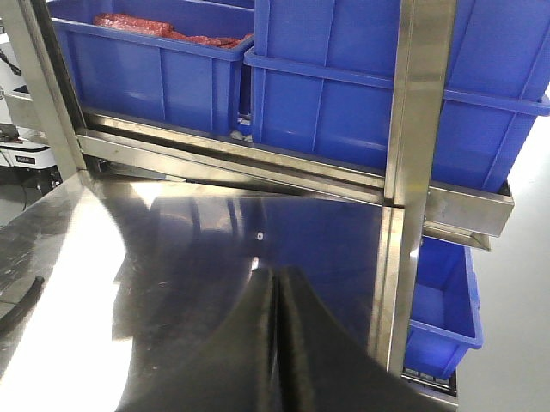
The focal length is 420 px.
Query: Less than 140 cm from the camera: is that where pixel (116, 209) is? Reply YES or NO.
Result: YES
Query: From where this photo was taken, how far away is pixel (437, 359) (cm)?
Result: 101.2 cm
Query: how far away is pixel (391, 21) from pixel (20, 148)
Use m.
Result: 1.930 m
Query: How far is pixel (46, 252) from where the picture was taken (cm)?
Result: 60.8 cm
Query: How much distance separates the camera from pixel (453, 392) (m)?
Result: 1.025 m
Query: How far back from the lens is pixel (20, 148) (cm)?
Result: 199.3 cm
